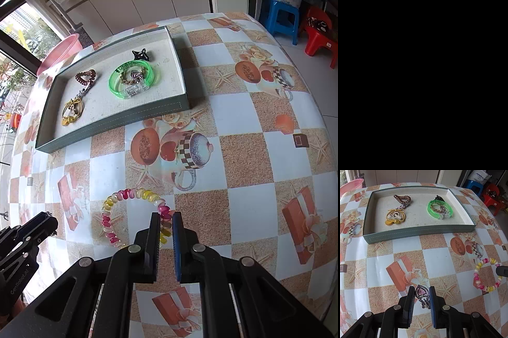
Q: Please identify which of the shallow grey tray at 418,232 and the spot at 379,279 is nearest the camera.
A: spot at 379,279
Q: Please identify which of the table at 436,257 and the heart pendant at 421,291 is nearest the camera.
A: heart pendant
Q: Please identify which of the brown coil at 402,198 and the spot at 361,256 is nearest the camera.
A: spot at 361,256
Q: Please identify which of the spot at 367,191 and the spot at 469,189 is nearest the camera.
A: spot at 367,191
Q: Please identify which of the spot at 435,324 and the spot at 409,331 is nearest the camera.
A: spot at 435,324
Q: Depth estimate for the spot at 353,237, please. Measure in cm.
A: 19.9
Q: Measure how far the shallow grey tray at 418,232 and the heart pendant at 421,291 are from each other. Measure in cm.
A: 13.8
